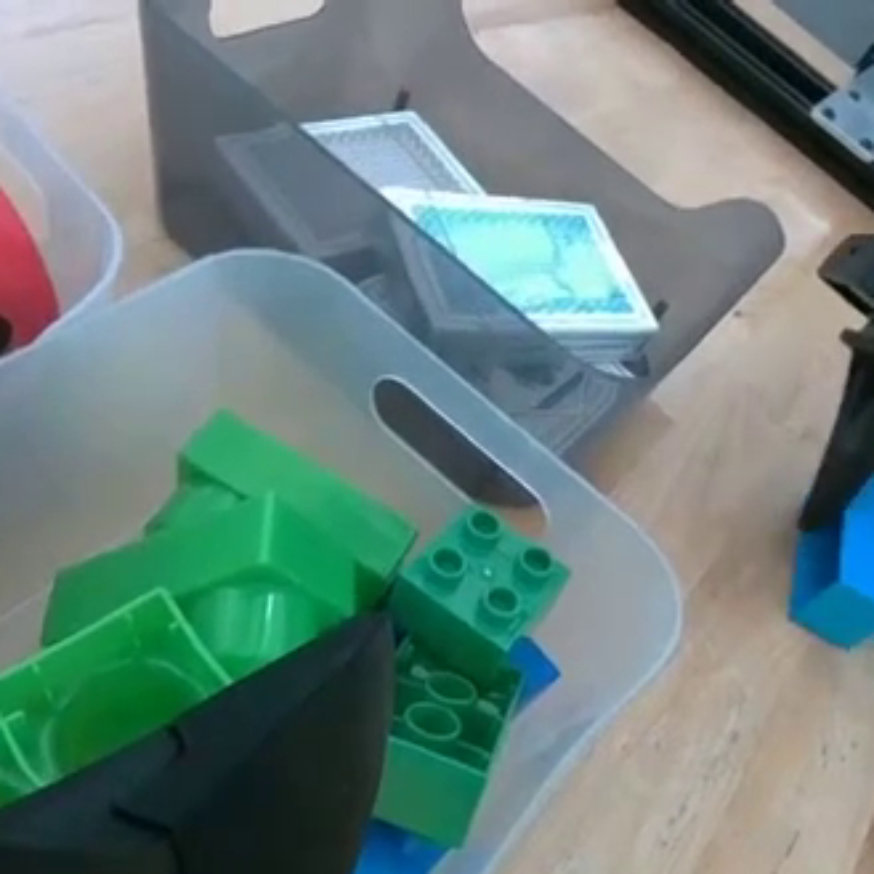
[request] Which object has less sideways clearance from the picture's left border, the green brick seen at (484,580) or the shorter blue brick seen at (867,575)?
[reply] the green brick
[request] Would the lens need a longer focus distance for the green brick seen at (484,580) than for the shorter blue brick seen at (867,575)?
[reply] no
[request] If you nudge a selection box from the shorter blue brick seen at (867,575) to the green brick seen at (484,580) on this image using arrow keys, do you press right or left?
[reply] left
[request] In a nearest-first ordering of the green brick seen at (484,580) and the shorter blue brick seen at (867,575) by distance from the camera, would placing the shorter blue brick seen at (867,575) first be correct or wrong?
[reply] wrong
